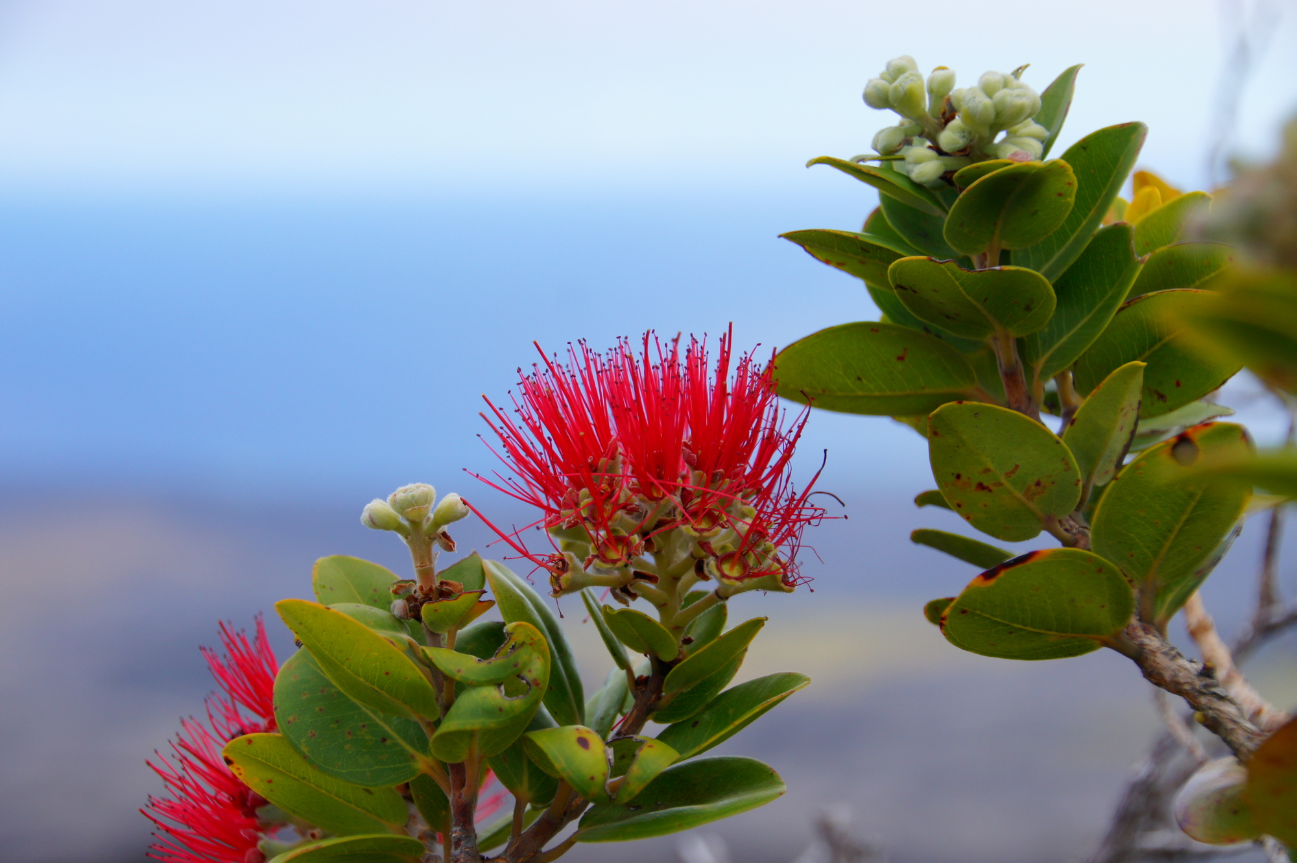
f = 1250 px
the thin twig at (1228, 668) grasp width	6 millimetres
the flower bud cluster at (952, 119) longest visible dimension	45 millimetres
max dimension of the leaf with brown spot at (1041, 605)	41 millimetres
true width of the leaf with brown spot at (1041, 605)	23 millimetres
the green leaf at (873, 371) grip opening	22 millimetres
more distant of the leaf with brown spot at (1041, 605) / the green leaf at (873, 371)	the green leaf
approx. length of the green leaf at (873, 371)	50 millimetres
